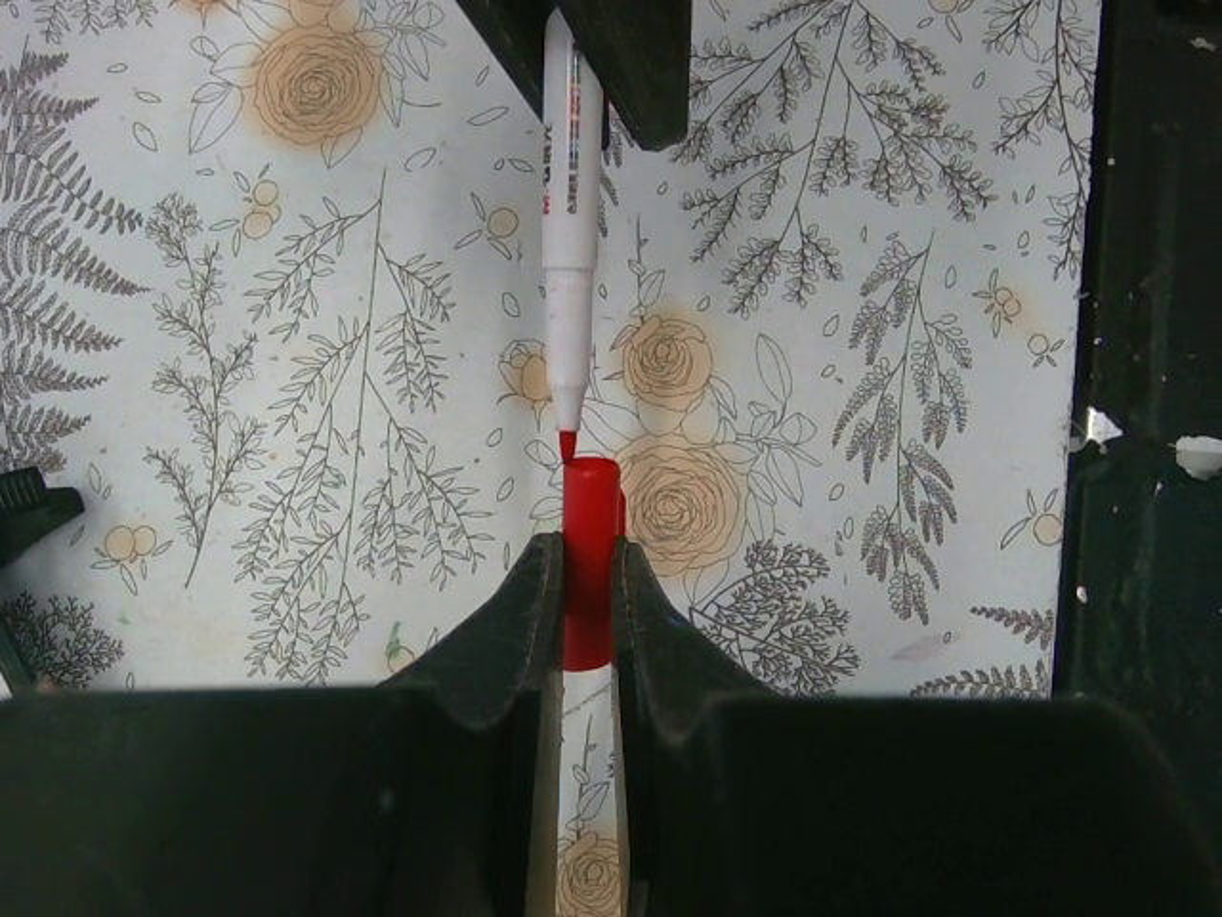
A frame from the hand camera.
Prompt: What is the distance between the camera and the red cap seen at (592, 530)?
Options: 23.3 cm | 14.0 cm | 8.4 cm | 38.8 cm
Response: 14.0 cm

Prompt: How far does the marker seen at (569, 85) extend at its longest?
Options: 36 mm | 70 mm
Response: 70 mm

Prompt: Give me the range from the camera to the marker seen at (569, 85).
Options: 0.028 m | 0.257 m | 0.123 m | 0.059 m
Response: 0.123 m

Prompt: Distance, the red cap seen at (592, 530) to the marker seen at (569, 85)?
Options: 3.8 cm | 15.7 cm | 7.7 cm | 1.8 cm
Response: 7.7 cm

